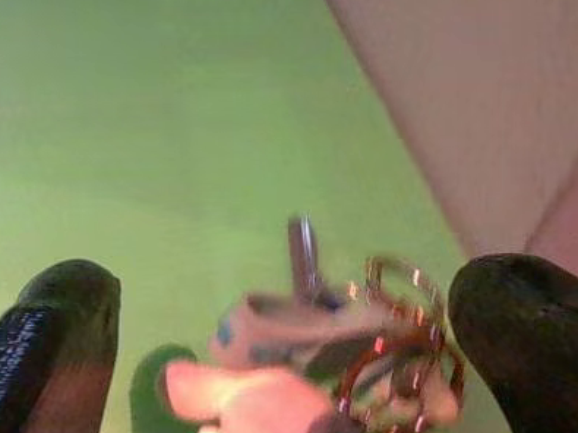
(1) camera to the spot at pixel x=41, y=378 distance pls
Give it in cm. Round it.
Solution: 6 centimeters
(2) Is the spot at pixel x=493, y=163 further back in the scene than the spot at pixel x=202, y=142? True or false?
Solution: false
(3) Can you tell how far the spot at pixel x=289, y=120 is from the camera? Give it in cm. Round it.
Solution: 22 centimeters
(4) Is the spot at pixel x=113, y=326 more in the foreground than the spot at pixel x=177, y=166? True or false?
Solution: true
